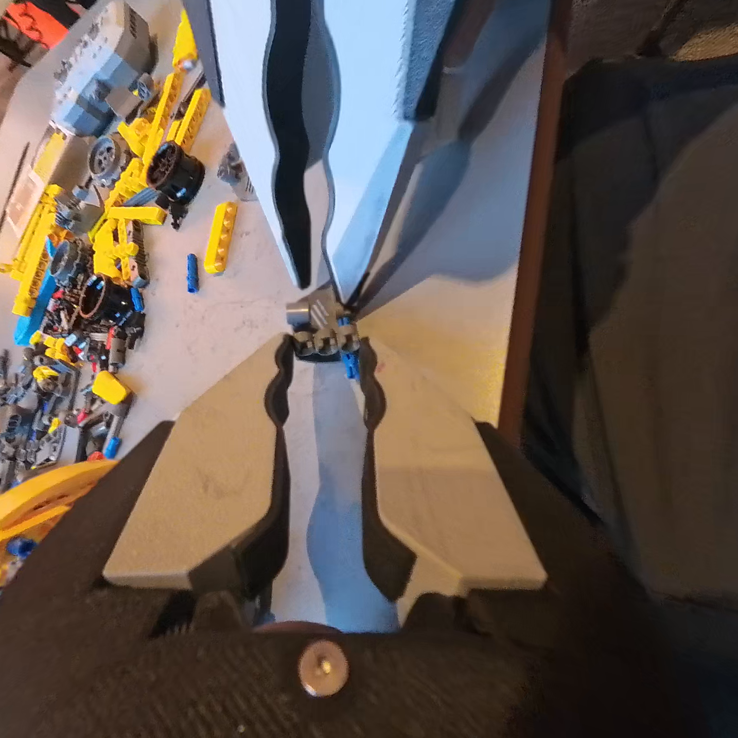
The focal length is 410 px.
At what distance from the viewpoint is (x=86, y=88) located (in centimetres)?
31.8

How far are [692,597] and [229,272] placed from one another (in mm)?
243

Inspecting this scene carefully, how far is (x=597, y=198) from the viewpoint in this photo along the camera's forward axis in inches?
8.68

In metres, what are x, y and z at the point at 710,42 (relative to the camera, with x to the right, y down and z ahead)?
(0.574, -0.556, 0.792)

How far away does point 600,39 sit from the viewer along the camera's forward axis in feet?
2.920

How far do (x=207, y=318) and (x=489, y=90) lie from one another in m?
0.158

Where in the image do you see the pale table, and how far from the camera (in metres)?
(208, 313), 0.211 metres

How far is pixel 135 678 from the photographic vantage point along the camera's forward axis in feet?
0.148

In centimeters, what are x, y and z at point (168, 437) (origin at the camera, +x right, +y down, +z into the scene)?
(-4.4, 1.5, 8.6)

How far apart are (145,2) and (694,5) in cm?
94.7

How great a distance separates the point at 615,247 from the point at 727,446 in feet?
0.320

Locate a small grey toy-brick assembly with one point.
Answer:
(318, 315)

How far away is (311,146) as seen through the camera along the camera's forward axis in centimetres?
15.2

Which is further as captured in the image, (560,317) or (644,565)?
(560,317)

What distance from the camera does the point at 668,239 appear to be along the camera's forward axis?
20.0cm

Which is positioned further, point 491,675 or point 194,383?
point 194,383

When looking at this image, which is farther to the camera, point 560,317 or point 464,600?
point 560,317

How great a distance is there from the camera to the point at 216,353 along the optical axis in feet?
0.658

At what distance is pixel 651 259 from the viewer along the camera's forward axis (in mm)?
202
